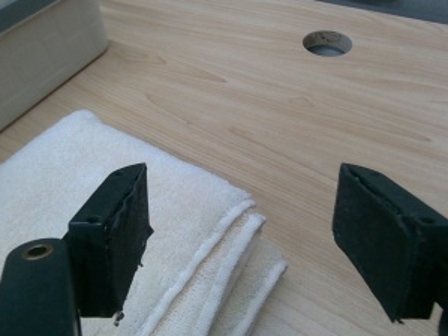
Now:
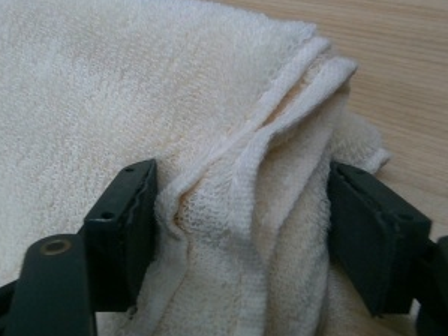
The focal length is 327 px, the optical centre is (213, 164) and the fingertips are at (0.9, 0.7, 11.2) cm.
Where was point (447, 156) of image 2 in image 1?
[311, 274]
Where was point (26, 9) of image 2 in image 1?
[91, 147]
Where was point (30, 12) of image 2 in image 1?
[93, 149]
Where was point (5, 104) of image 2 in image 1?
[60, 199]
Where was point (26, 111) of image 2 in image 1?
[71, 205]
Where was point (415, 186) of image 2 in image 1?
[293, 290]
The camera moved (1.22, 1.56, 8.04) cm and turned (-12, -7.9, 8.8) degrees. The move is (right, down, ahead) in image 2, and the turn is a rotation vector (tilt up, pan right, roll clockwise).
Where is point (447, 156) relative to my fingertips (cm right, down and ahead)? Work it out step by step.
Same point in image 1: (311, 274)
Lens distortion: small
Corrected for the turn = (311, 274) rotated by (12, 7.9, -8.8) degrees = (368, 186)
Disparity in x = 368 - 447 = -79 px
Pixels from centre = 368 - 213 = 155 px
Depth = (focal length · move right - pixels from centre · move ahead) / disparity = (327 · 1.22 - 155 · 8.04) / (-79) = (398.94 - 1246.2) / (-79) = -847.26 / (-79) = 10.7 cm
Right of the camera = (x - centre x) · depth / focal length = (447 - 213) · 10.7 / 327 = 7.7 cm
Down from the camera = (y - centre y) · depth / focal length = (156 - 164) · 10.7 / 327 = -0.3 cm
Offset = (right, down, depth) - fingertips = (7.7, -0.3, 10.7) - (0.9, 0.7, 11.2) = (6.8, -1.0, -0.5) cm
Would the fingertips close on that exact spot? no
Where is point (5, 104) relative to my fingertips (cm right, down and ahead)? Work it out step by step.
Same point in image 1: (60, 199)
Lens distortion: small
Corrected for the turn = (60, 199) rotated by (12, 7.9, -8.8) degrees = (114, 149)
Disparity in x = 114 - 5 = 109 px
Pixels from centre = 114 - 213 = -99 px
Depth = (focal length · move right - pixels from centre · move ahead) / disparity = (327 · 1.22 - (-99) · 8.04) / 109 = (398.94 - (-795.96)) / 109 = 1194.9 / 109 = 11.0 cm
Right of the camera = (x - centre x) · depth / focal length = (5 - 213) · 11.0 / 327 = -7.0 cm
Down from the camera = (y - centre y) · depth / focal length = (104 - 164) · 11.0 / 327 = -2.0 cm
Offset = (right, down, depth) - fingertips = (-7.0, -2.0, 11.0) - (0.9, 0.7, 11.2) = (-7.9, -2.7, -0.2) cm
Would the fingertips close on that exact spot? no
